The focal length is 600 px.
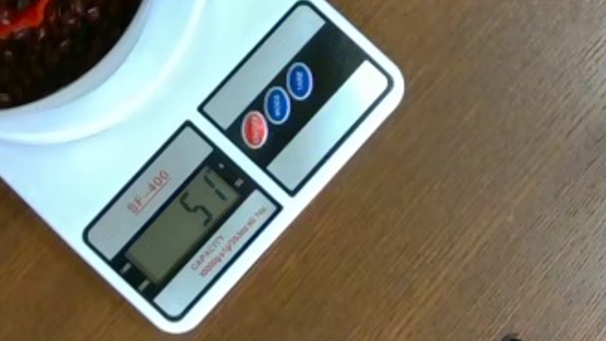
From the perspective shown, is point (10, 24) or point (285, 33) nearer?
point (10, 24)

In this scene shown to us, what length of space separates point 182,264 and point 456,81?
0.15m

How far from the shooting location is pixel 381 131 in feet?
0.92

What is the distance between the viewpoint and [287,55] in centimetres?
25.9

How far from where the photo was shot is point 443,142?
0.28 metres

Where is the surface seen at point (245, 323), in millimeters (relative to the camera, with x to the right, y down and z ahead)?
(-26, 68, 264)

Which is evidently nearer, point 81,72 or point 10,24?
point 10,24

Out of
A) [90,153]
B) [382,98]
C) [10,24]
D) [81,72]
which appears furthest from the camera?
[382,98]

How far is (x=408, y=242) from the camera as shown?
0.27m

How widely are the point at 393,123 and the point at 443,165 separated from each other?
0.03m

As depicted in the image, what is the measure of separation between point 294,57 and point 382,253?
0.311 ft

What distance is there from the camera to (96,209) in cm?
24.3

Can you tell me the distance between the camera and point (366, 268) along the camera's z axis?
0.27m

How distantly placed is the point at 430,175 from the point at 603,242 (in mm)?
79

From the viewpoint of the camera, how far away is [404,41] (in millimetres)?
285

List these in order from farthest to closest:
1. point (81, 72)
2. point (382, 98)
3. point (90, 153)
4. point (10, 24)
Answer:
point (382, 98) → point (90, 153) → point (81, 72) → point (10, 24)

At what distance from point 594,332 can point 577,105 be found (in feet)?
0.33

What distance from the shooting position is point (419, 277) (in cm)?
27.3

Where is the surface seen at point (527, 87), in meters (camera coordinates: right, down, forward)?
(0.100, -0.038, 0.287)

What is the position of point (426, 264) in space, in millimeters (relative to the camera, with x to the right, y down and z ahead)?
(53, 41, 274)

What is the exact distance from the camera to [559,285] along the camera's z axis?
277mm

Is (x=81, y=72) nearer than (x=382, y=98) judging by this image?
Yes

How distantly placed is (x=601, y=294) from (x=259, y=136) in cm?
16.2
